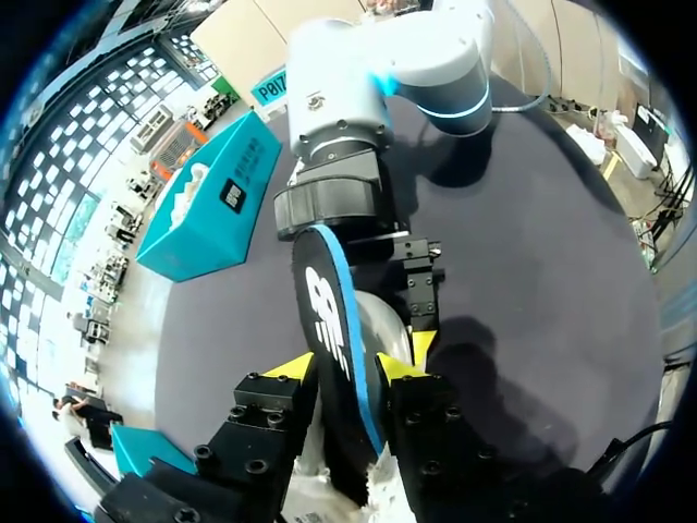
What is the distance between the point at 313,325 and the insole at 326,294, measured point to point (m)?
About 0.032m.
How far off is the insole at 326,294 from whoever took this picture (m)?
About 0.110m.
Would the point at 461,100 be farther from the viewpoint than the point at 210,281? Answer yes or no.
No.
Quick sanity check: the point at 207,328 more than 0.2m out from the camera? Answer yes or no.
Yes.
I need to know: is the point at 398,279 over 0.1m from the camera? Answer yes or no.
Yes.
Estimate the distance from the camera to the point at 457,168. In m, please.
About 0.285m.
